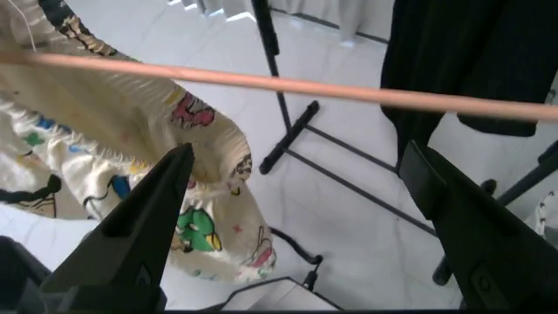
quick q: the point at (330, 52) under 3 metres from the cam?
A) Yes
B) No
A) Yes
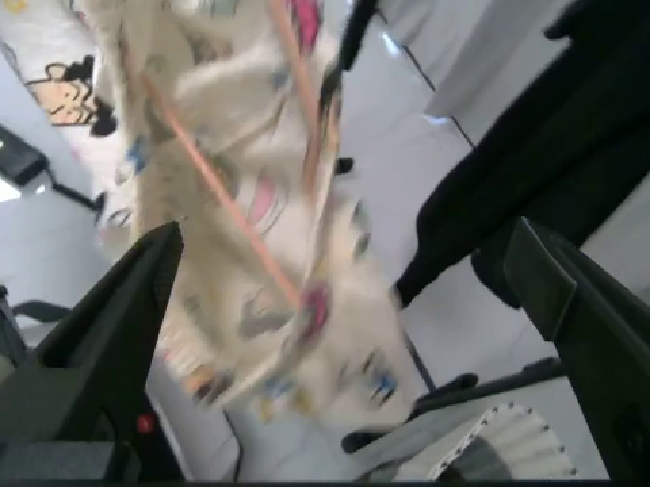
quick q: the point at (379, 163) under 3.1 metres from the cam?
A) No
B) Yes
B) Yes
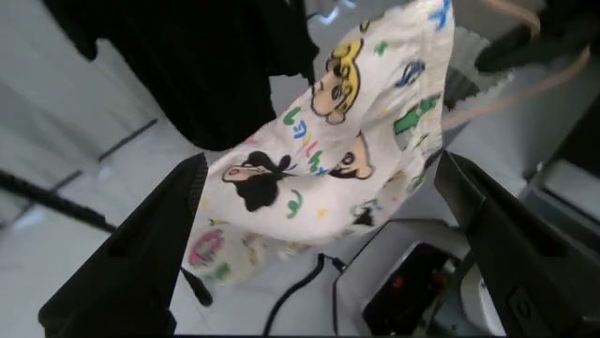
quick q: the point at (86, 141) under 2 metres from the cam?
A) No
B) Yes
B) Yes
